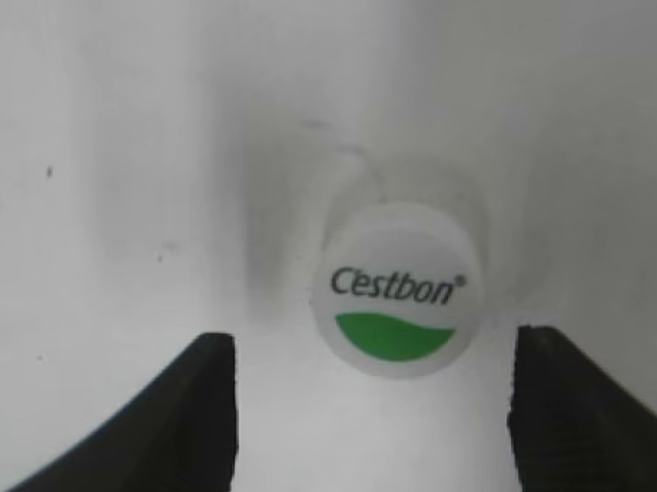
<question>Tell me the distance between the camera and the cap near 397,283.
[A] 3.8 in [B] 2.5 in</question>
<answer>[A]</answer>
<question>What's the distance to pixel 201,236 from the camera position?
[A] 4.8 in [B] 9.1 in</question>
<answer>[A]</answer>
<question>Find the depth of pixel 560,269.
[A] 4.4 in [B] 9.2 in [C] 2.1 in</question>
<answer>[A]</answer>
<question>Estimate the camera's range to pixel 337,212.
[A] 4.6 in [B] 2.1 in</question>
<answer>[A]</answer>
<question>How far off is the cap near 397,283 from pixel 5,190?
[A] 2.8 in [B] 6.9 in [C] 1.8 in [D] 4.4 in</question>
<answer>[A]</answer>
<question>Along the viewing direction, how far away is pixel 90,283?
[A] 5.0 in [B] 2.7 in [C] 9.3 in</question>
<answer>[A]</answer>
